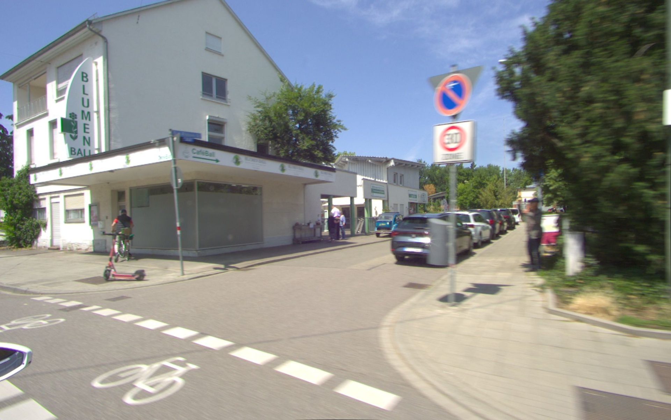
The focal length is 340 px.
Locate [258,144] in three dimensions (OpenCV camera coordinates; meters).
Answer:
(-4.89, -4.38, 21.71)

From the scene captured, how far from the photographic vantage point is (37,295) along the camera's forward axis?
7578 millimetres

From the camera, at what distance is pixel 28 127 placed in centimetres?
2035

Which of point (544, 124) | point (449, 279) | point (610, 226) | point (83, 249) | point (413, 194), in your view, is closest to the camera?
point (610, 226)

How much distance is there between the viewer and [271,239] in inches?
626

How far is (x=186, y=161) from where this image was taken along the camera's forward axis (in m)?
10.3

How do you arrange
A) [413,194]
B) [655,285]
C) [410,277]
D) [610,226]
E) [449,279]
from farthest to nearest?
[413,194] → [410,277] → [449,279] → [610,226] → [655,285]

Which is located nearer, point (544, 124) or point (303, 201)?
point (544, 124)

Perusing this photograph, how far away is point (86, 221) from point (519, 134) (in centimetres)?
1869

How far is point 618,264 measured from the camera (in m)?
6.21

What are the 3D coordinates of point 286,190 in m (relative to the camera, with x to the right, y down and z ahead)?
(-2.44, -1.24, 16.94)

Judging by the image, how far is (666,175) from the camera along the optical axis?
4679 mm

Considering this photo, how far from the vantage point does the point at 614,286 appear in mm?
5235

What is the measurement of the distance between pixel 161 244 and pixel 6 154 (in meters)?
35.5

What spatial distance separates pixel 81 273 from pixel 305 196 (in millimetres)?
10485

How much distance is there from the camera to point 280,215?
54.1ft

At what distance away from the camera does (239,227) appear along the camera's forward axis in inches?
562

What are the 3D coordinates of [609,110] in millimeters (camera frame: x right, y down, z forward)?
(3815, -1417, 4789)

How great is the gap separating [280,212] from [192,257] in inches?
198

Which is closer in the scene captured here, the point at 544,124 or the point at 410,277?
the point at 544,124

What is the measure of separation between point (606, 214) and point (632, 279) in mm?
982

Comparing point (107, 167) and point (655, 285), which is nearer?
point (655, 285)

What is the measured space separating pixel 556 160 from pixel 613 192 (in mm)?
2678
